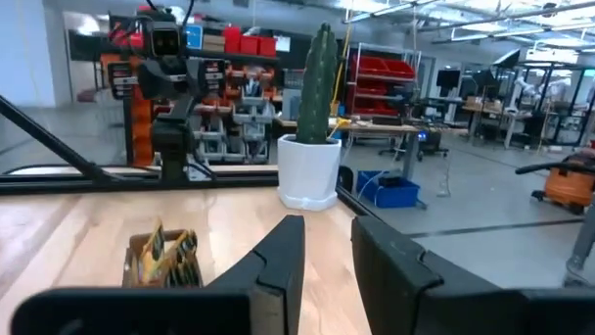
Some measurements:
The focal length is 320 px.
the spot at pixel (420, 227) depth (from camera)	8 ft
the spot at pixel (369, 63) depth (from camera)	13 ft
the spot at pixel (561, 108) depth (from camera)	17 ft
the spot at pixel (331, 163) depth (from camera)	2 ft
